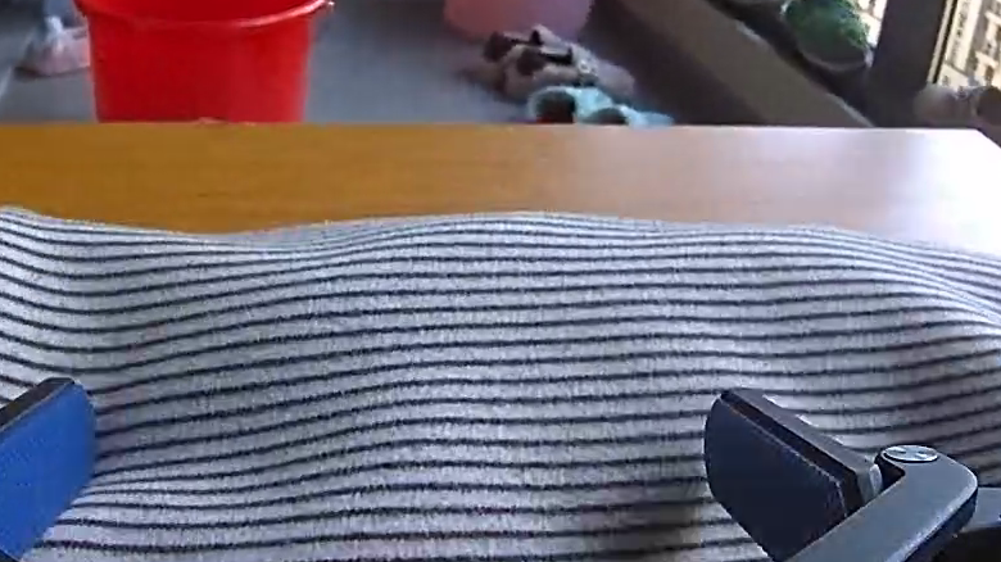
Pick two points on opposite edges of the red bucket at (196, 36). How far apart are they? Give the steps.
Real size ≈ 28.1 cm
Edges: (88, 35), (310, 38)
Size in the image = √((310 - 88)² + (38 - 35)²) = 222 px
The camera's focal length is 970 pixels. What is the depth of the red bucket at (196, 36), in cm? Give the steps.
Depth = focal length · real size / size in the image = 970 · 28.1 / 222 = 122.8 cm
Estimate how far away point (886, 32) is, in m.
1.340
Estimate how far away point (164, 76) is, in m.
1.149
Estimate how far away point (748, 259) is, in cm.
17.7
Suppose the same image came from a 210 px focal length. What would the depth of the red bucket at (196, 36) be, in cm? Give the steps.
Depth = focal length · real size / size in the image = 210 · 28.1 / 222 = 26.6 cm
